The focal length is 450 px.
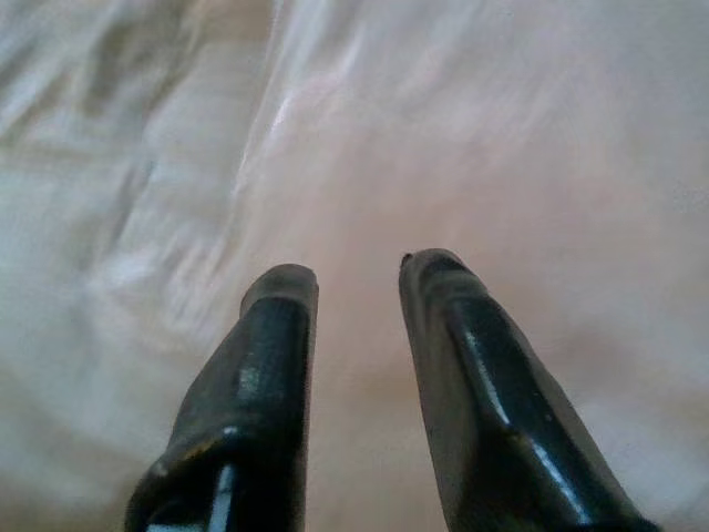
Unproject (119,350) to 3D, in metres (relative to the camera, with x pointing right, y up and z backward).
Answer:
(-0.152, -0.058, -0.291)

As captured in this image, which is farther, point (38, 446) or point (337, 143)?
point (38, 446)

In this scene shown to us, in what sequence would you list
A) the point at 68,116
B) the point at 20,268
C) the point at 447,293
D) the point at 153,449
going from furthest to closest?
the point at 68,116, the point at 20,268, the point at 153,449, the point at 447,293

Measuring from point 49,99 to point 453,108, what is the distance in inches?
13.87

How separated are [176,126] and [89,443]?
251mm

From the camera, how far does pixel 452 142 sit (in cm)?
21.7

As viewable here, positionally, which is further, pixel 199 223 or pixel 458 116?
pixel 199 223

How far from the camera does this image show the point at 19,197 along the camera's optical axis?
0.343 meters

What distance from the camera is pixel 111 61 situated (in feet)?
1.327

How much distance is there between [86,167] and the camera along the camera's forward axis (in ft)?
1.174

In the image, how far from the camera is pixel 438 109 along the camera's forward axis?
230 mm

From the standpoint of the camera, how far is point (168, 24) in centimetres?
43.0

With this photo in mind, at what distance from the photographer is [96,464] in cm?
26.4

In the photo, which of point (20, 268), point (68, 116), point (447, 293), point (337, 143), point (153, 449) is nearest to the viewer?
point (447, 293)

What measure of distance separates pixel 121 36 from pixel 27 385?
32.1 cm

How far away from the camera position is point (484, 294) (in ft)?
0.252

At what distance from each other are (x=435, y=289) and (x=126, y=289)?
0.944ft

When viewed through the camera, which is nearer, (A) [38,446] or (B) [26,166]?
(A) [38,446]

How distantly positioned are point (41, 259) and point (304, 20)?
248mm

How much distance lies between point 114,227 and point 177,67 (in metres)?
0.172

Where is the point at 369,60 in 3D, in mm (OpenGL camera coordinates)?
(11, 116, -255)

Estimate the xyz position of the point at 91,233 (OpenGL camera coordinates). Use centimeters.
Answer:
(-19.3, 2.1, -33.2)

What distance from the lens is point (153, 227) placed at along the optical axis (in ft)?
1.097
